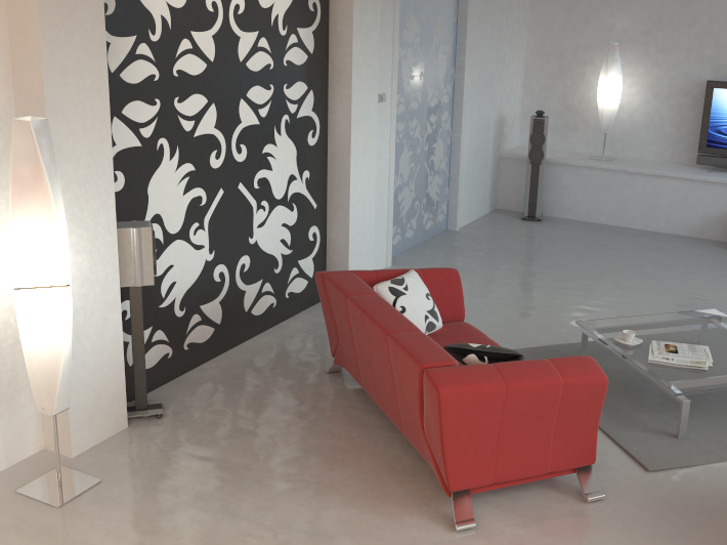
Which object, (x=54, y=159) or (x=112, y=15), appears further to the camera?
(x=112, y=15)

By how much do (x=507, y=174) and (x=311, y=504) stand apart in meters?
6.42

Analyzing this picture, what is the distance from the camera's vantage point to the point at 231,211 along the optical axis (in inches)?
233

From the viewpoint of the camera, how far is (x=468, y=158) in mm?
9278

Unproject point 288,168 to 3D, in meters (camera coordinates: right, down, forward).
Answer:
(-0.53, -0.73, 6.40)

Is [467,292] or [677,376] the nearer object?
[677,376]

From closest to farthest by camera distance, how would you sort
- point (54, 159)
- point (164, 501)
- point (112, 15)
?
point (54, 159) → point (164, 501) → point (112, 15)

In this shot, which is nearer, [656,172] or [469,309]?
[469,309]

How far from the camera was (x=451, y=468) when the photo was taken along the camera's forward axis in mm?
4174

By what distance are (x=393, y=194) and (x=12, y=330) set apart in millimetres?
3997

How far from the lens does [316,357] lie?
19.9 feet

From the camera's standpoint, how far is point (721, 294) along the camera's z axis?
749 cm

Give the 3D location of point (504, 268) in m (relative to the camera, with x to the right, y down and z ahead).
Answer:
(1.26, -0.03, 8.05)

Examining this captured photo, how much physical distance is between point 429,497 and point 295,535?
2.31 feet

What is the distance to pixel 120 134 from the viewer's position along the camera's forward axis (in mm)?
4933

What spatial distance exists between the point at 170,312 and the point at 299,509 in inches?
68.5

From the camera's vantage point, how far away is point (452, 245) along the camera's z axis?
8751 mm

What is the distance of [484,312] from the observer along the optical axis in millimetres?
6947

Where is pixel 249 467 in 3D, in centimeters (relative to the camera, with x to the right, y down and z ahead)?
(-58, 99, 468)

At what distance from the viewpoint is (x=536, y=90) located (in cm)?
1031

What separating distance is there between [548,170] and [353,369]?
5.29 meters

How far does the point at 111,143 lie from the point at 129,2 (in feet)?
2.65

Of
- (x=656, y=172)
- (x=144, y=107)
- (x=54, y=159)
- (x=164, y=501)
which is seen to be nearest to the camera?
(x=54, y=159)
